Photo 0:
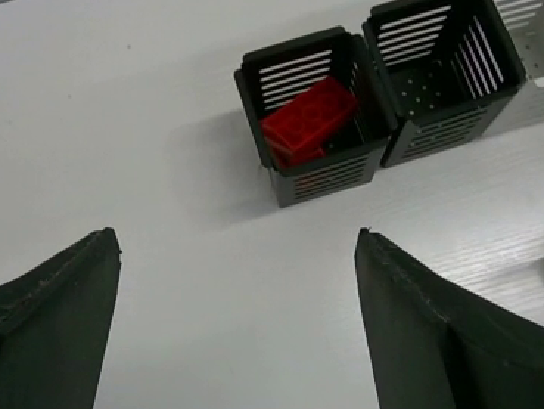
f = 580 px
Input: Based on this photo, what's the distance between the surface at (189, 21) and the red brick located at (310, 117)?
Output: ~16.5 centimeters
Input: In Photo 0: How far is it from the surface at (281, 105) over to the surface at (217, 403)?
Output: ~22.5 centimeters
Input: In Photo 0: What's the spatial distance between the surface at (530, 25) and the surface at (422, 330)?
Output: ~43.6 centimeters
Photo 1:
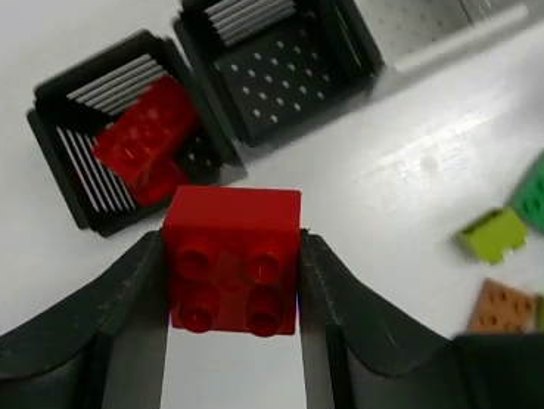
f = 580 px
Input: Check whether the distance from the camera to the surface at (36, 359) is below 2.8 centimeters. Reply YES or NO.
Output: NO
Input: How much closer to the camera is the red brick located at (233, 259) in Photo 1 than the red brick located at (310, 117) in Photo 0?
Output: 26.6 centimeters
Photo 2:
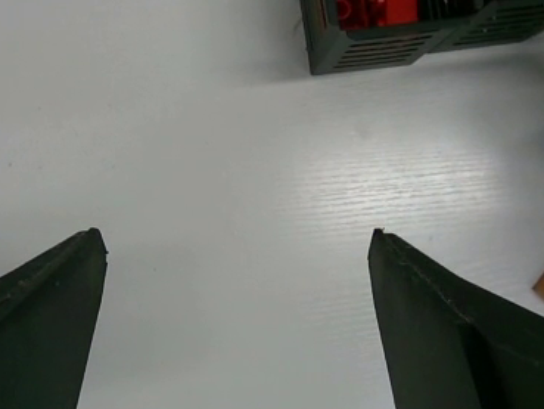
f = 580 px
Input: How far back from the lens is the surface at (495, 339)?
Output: ~8.0 centimeters
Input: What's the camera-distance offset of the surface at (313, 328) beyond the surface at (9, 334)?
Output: ~30.7 centimeters
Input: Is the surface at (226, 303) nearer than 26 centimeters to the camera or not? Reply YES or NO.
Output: NO
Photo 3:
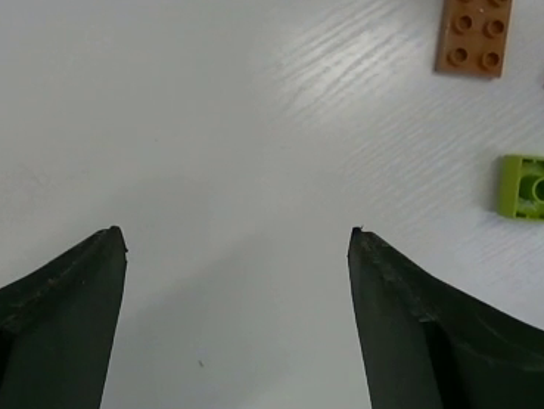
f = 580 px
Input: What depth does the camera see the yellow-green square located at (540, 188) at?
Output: ~29.5 centimeters
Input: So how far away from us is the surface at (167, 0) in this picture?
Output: ~28.9 centimeters
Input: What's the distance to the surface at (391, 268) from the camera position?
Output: ~11.6 centimeters
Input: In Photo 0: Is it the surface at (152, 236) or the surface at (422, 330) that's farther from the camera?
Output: the surface at (152, 236)
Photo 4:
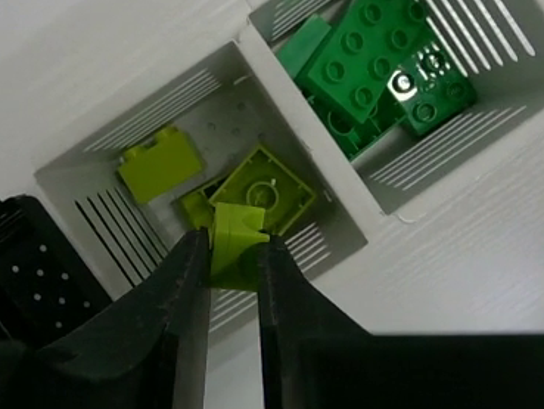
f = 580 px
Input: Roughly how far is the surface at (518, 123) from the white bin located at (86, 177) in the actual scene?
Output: ~15.0 centimeters
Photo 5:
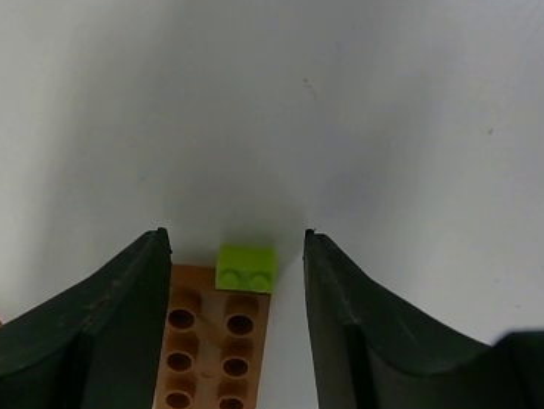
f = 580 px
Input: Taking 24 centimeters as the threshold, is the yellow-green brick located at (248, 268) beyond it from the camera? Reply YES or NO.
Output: NO
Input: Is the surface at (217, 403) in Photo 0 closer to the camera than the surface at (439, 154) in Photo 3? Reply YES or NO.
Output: NO
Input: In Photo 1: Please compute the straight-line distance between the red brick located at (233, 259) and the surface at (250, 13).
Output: ~23.4 centimeters
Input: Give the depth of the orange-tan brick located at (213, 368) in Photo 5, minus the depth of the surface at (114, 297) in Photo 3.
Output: 3.2 centimeters
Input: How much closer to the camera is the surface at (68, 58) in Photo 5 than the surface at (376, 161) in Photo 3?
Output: 16.6 centimeters
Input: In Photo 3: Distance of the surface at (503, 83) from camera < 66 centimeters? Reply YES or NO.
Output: YES
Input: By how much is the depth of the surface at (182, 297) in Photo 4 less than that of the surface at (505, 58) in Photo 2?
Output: 31.7 centimeters
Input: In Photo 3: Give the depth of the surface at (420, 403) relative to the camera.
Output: ~9.1 centimeters
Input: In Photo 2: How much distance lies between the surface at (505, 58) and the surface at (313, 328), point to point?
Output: ~23.8 centimeters
